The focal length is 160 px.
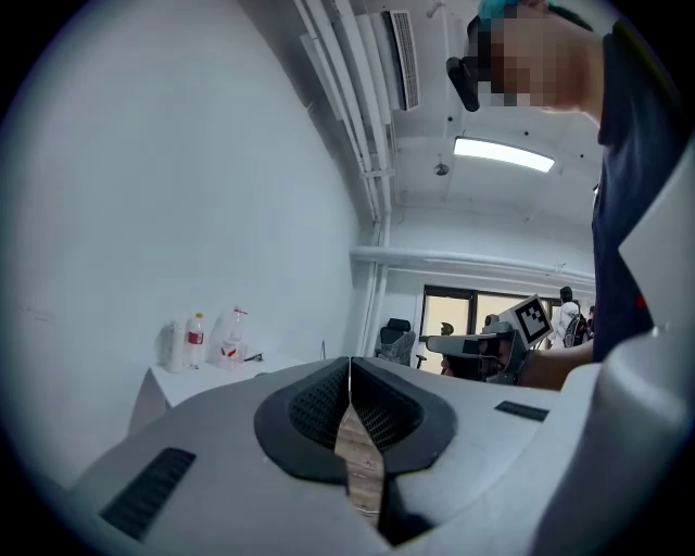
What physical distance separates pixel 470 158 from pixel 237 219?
293.4 cm

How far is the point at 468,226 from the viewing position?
2.409m

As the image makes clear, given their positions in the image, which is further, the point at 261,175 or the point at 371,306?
the point at 371,306

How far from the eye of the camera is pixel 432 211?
8.568ft

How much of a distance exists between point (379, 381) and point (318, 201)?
5.242 feet

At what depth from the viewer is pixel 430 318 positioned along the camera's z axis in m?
2.561

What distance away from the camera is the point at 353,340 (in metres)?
2.465

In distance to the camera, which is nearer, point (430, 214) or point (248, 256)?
point (248, 256)

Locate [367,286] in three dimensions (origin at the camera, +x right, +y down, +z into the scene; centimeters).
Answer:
(29.7, 14.1, 253.7)

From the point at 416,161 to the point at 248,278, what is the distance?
2669 millimetres

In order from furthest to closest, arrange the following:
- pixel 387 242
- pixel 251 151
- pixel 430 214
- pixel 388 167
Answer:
pixel 430 214 → pixel 387 242 → pixel 388 167 → pixel 251 151

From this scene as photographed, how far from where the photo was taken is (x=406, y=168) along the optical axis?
2.240 metres

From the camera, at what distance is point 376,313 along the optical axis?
239.7cm

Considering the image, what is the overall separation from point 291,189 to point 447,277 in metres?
2.626

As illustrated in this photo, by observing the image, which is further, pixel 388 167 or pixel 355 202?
pixel 355 202

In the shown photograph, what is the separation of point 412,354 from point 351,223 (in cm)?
218.6

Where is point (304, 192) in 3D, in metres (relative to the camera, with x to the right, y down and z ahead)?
(-0.358, -0.689, 1.225)

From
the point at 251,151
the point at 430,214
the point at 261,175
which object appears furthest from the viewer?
the point at 430,214

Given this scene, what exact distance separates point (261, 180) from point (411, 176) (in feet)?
8.054

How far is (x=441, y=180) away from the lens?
2282 mm

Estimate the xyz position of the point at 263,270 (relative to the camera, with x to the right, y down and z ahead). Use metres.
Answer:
(-0.521, -0.038, 0.936)

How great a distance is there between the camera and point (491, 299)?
7.991ft

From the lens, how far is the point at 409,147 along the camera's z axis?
5.987 ft
